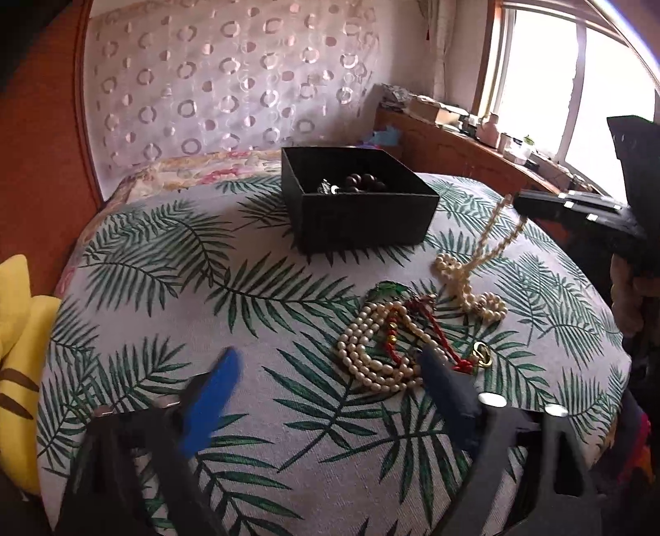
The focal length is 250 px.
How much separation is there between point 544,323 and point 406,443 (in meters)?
0.19

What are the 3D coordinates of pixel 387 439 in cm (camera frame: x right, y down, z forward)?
(3.2, 8.6, 11.6)

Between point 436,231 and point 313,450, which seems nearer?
point 313,450

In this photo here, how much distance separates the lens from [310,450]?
10.9cm

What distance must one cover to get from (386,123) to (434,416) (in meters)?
2.26

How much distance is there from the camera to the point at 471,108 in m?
1.42

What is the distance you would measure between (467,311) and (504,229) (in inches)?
8.40

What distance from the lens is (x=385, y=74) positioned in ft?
5.39

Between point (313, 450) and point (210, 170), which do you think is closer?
point (313, 450)

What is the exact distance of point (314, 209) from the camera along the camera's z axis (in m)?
0.18

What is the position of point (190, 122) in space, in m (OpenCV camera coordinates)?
(-1.041, -1.190, 1.416)

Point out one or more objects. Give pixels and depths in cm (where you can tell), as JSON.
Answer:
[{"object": "yellow cushion", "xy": [20, 345]}, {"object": "round-pearl necklace", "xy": [465, 289]}, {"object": "red cord", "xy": [394, 356]}, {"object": "gold ring", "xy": [481, 353]}, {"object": "black open box", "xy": [355, 202], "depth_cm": 18.7}, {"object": "cluttered wooden sill", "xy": [474, 136], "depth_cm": 138.4}]

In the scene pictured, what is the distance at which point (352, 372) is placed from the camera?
142 mm

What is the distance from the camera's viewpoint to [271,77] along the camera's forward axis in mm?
1418

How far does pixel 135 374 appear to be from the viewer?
0.12 meters

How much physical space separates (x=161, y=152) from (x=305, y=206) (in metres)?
2.05

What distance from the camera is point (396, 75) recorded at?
5.451ft
